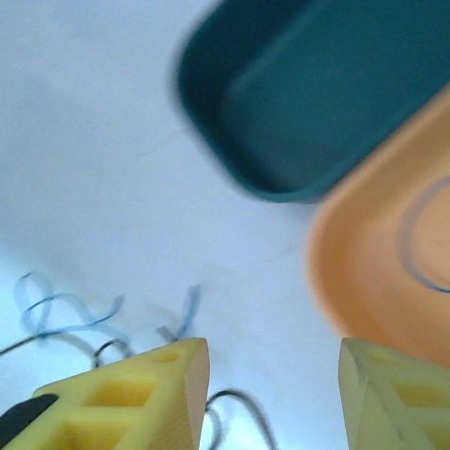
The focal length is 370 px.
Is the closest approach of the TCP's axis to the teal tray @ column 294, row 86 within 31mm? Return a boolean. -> false
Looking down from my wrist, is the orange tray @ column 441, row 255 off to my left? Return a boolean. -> false
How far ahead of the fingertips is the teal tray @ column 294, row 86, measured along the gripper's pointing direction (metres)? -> 0.255m more.
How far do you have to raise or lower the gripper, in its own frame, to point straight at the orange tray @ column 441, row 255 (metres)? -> Move the gripper 0.055m down.
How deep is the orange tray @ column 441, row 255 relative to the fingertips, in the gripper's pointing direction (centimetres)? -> 14.0cm or so.
